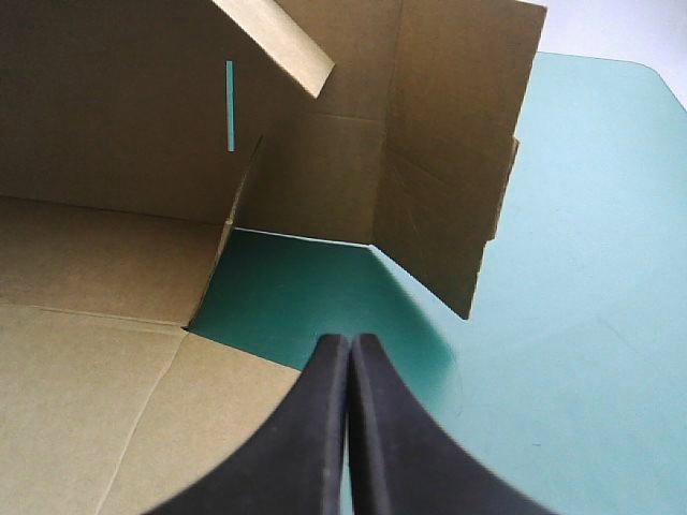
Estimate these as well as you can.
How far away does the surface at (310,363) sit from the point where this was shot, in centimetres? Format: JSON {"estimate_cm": 10.2}
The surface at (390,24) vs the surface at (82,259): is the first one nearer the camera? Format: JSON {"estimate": true}
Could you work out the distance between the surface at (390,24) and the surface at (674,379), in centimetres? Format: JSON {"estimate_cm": 26.9}
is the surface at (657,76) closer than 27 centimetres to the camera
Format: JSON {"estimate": false}
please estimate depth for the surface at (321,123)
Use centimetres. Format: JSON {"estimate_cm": 34.2}
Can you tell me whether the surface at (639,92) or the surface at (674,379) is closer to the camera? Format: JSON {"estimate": "surface at (674,379)"}
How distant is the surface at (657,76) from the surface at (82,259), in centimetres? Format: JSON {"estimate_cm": 66.8}
